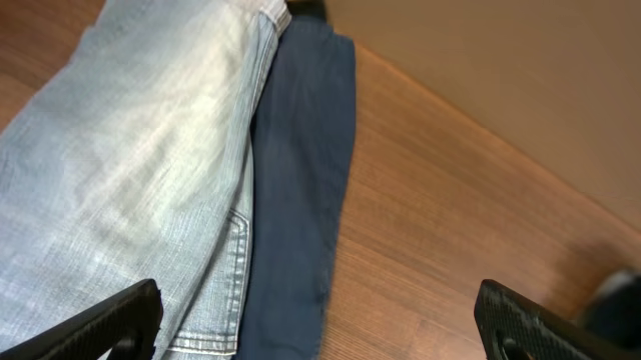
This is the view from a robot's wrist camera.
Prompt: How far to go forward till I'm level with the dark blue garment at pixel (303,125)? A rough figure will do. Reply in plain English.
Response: About 26 cm, forward only.

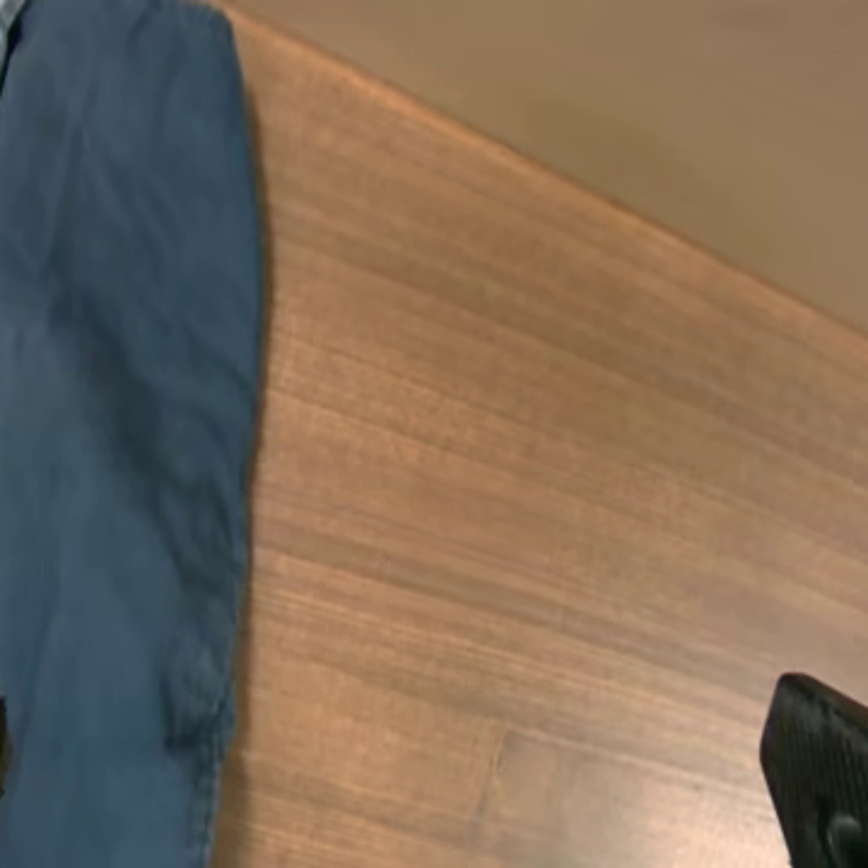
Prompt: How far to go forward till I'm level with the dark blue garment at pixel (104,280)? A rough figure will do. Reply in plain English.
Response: About 22 cm, forward only.

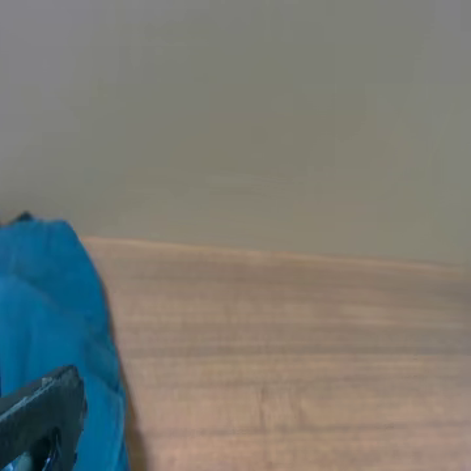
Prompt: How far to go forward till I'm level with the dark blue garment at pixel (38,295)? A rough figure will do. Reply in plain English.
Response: About 24 cm, forward only.

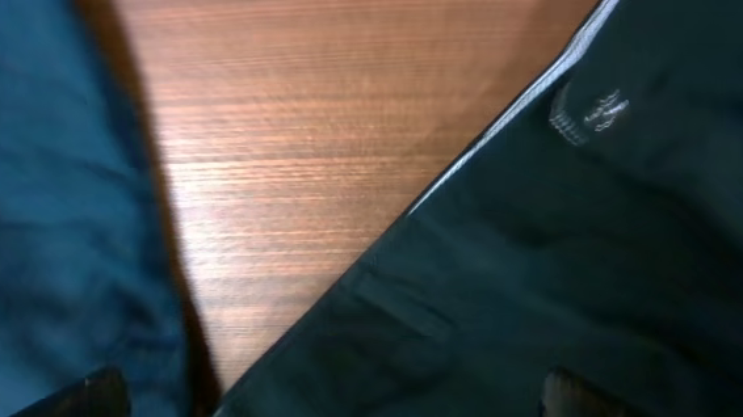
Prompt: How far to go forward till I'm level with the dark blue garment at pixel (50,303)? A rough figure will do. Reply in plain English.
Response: About 6 cm, forward only.

